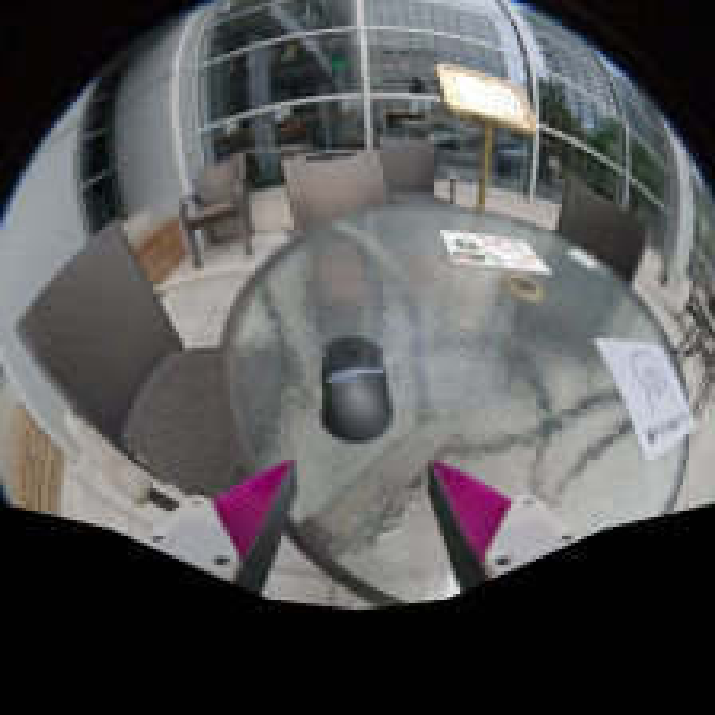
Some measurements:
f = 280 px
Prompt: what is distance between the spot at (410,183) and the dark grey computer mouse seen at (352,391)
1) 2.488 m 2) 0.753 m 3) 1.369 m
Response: 1) 2.488 m

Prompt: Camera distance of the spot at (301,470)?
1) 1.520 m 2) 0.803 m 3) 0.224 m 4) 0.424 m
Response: 3) 0.224 m

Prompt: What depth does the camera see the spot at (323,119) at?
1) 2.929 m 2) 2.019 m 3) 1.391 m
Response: 2) 2.019 m

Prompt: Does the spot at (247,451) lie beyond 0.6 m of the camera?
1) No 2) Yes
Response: 1) No

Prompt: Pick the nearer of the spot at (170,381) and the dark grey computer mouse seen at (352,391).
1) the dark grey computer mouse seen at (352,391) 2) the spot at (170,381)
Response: 1) the dark grey computer mouse seen at (352,391)

